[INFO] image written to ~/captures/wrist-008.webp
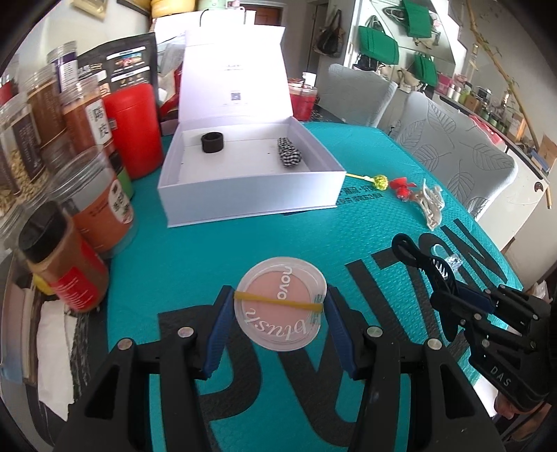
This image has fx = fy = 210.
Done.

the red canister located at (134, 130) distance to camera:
24 cm
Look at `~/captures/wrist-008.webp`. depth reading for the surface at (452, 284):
14 cm
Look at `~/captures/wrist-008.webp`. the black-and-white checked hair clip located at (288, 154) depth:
31 cm
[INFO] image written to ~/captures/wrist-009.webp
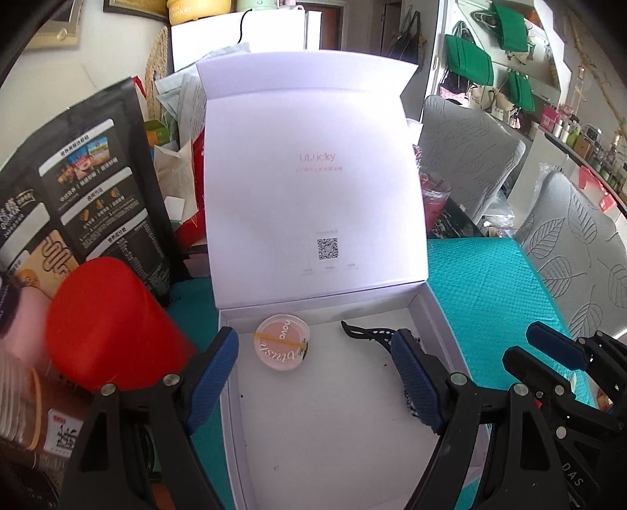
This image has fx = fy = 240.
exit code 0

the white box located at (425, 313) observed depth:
25 cm
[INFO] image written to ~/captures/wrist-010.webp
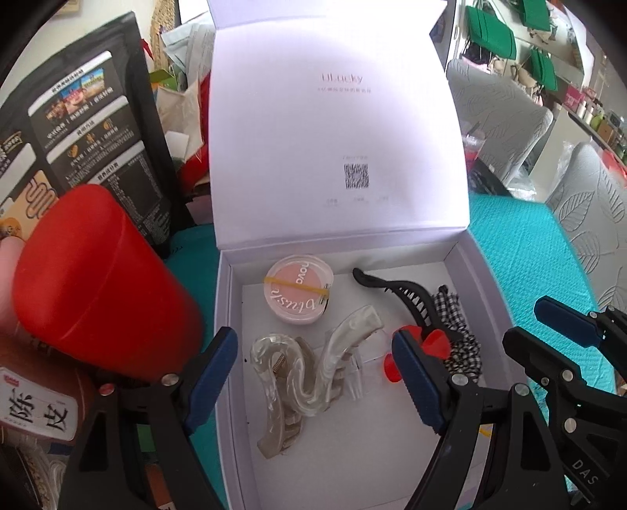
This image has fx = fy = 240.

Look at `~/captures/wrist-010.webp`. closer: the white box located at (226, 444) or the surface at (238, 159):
the white box located at (226, 444)
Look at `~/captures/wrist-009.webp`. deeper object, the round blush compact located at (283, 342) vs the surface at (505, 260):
the surface at (505, 260)
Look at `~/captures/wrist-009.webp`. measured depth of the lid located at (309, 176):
22 cm
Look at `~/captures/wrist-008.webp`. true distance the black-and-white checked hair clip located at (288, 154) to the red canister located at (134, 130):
24 cm
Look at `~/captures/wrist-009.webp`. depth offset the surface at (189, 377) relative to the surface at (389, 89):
-14 cm
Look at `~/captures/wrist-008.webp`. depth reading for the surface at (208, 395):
13 cm
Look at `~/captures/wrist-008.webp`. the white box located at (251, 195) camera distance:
24 cm
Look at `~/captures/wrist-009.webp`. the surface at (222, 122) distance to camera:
20 cm
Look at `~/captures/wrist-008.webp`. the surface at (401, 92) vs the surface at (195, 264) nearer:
the surface at (195, 264)
